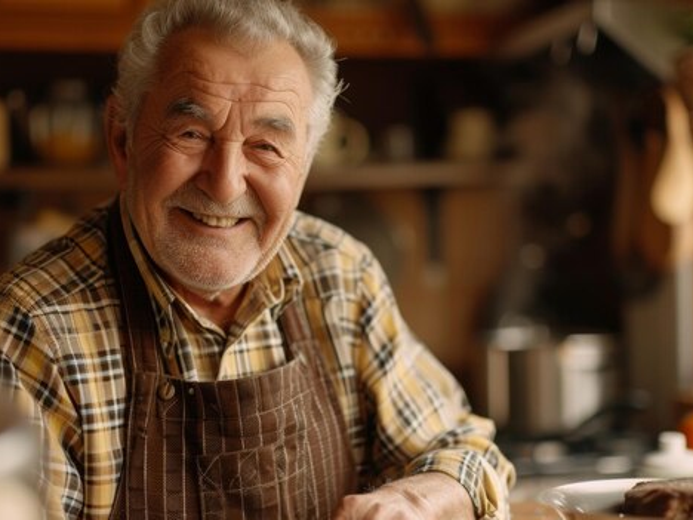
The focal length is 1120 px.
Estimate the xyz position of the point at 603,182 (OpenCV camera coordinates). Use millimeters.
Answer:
(839, -251, 3661)

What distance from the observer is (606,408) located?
3.19 metres

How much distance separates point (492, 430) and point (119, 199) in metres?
0.63

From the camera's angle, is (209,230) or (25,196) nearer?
(209,230)

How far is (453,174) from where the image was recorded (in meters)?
3.69

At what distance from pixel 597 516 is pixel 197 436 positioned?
56 cm

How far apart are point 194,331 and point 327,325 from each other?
0.74 feet

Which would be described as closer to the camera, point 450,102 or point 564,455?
point 564,455

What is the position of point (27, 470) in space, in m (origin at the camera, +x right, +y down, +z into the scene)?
(-0.15, 0.10, 0.54)

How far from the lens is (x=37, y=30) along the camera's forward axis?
3284 mm

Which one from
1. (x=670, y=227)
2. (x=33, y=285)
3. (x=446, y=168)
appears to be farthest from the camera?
(x=446, y=168)

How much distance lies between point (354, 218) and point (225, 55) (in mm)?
2342

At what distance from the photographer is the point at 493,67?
3816mm

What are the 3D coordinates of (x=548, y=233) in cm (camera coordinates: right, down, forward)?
(69, -9, 381)

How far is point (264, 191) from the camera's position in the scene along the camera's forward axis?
146cm

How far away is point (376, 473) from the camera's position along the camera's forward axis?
5.37 ft

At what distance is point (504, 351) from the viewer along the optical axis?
3.45 metres

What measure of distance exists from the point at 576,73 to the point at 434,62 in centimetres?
55

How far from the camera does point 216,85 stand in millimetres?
1424

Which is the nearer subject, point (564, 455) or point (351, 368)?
point (351, 368)

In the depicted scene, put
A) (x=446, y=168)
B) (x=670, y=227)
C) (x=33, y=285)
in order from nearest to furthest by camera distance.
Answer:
1. (x=33, y=285)
2. (x=670, y=227)
3. (x=446, y=168)

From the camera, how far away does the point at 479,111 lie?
3.77 metres

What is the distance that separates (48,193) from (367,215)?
105cm
